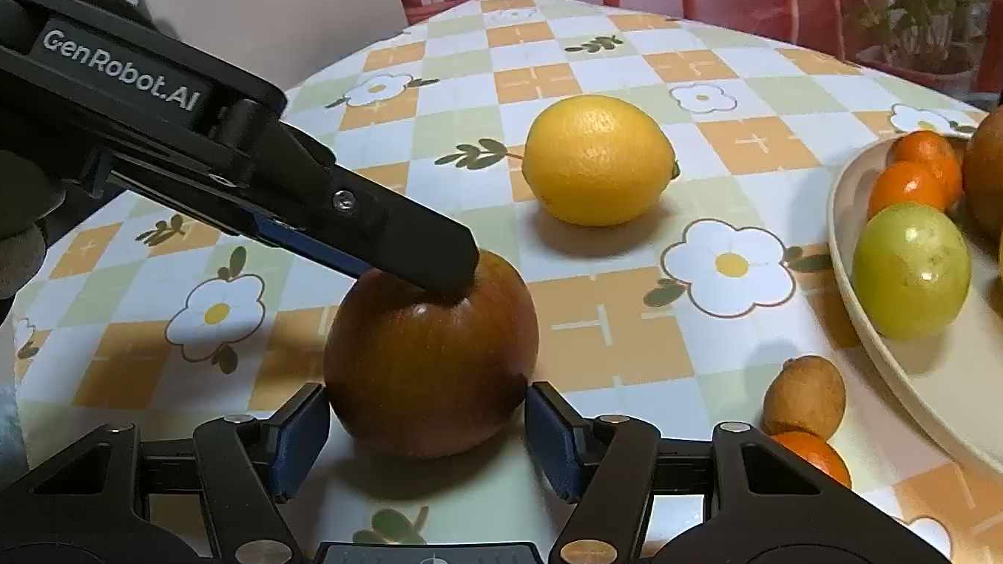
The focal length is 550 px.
Give your best guess for how wide the brown fruit at <421, 378> is. (Unit: inches) Reply in plain English. -> The breadth of the brown fruit at <421, 378> is about 2.1 in.
Between the orange at <898, 185> and the brown fruit at <421, 378>, which is at greater depth? Reply in plain English. -> Out of the orange at <898, 185> and the brown fruit at <421, 378>, the one further from the camera is the orange.
Along the viewing direction, how far away is the table lemon at <598, 161>? (Unit: inches) Reply in plain English. -> Along the camera's viewing axis, the table lemon at <598, 161> is 7.9 in out.
